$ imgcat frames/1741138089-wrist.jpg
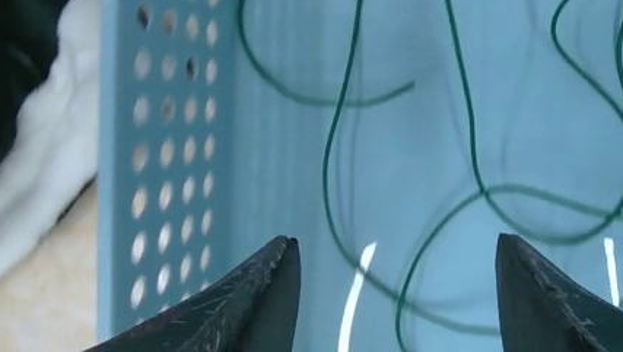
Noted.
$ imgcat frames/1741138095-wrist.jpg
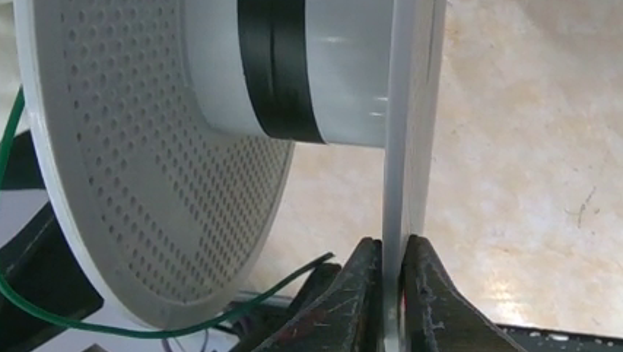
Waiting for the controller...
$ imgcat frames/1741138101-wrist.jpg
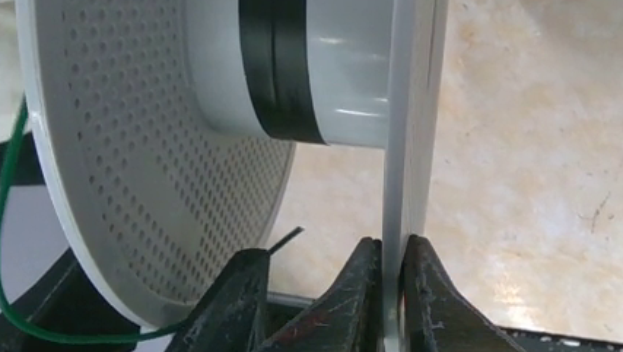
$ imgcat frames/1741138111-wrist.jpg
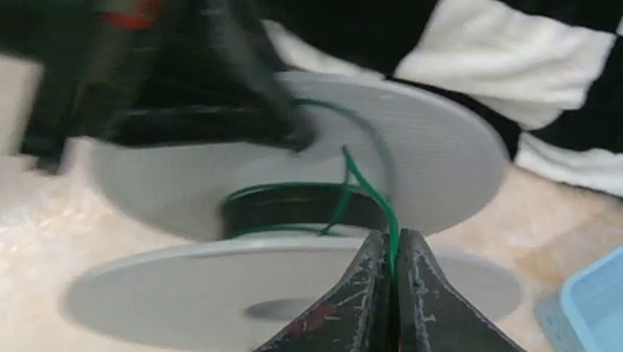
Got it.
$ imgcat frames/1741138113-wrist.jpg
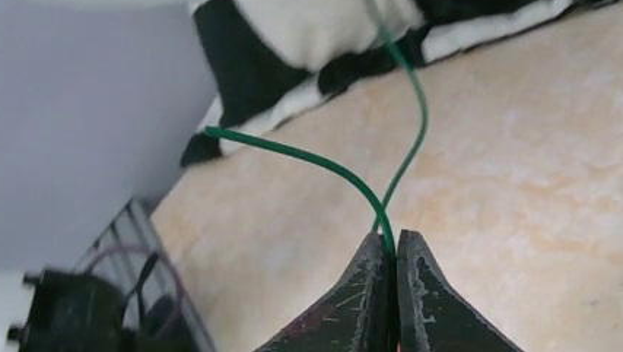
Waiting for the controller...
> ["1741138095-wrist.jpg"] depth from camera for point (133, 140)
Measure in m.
0.147 m
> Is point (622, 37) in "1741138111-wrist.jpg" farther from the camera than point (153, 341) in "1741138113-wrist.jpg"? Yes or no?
No
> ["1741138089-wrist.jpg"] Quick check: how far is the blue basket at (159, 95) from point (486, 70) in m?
0.123 m
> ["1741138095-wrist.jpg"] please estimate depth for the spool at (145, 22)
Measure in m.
0.146 m
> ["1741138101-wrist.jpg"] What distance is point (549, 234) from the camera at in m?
0.356 m
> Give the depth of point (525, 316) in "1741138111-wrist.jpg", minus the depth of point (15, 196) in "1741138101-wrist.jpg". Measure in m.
-0.297 m
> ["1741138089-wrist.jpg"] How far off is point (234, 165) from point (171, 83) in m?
0.059 m
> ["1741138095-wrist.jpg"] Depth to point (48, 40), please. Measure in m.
0.121 m
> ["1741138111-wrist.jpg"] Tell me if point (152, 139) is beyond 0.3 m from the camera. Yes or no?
No
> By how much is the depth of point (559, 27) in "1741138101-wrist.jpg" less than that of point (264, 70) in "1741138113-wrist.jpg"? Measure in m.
0.362 m
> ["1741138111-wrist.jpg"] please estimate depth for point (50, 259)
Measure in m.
0.513 m
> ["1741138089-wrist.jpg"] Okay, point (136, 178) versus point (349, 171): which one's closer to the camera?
Point (136, 178)
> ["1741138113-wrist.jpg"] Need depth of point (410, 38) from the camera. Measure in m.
0.583 m
